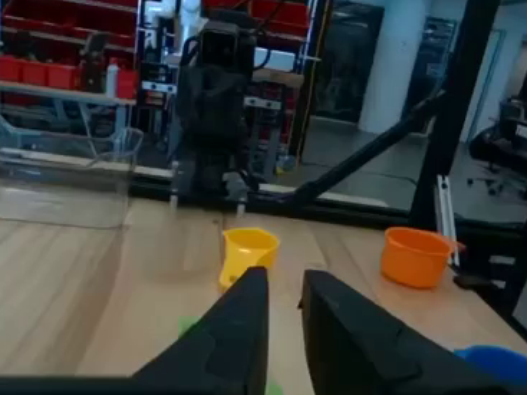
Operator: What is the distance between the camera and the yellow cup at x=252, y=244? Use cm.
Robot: About 58.1 cm.
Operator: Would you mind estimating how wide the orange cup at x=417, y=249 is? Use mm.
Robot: 80 mm wide.
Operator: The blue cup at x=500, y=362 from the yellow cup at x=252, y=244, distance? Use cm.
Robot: Straight line: 29.6 cm.
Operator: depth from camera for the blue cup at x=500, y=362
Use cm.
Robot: Its depth is about 38.7 cm.
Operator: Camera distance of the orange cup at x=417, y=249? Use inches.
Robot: 23.4 in or so.
